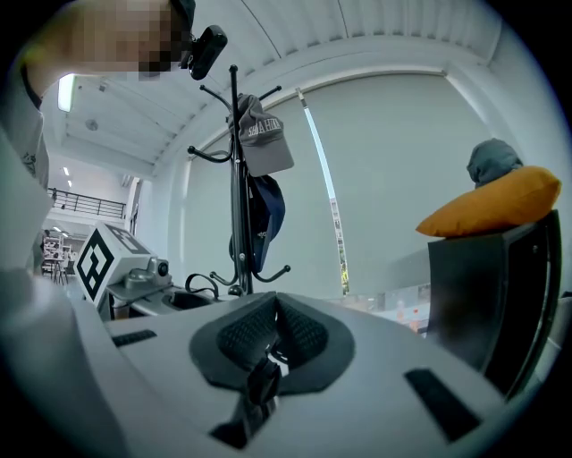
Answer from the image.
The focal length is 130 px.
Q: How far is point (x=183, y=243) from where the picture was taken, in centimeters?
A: 151.2 centimeters.
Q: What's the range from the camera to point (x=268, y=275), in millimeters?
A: 932 millimeters.
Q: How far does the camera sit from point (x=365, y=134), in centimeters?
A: 73.6 centimeters.
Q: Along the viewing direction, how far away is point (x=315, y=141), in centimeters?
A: 88.8 centimeters.
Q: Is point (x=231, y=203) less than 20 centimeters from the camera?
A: No.
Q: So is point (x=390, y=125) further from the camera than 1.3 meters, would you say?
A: No.
